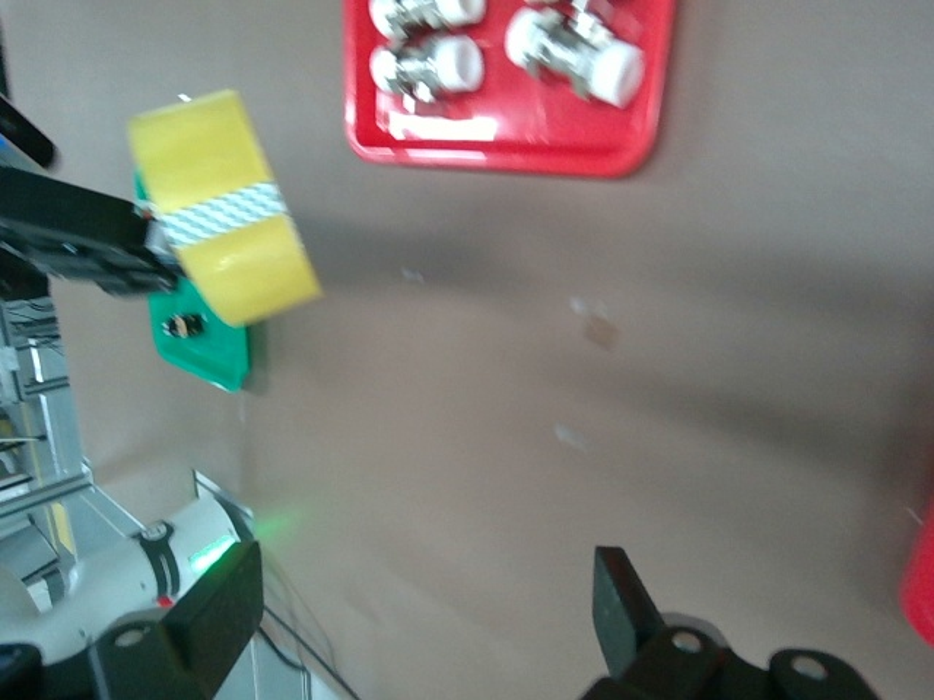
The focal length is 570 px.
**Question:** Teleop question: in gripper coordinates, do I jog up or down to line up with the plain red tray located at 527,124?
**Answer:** up

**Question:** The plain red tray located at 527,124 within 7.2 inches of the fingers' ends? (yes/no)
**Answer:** no

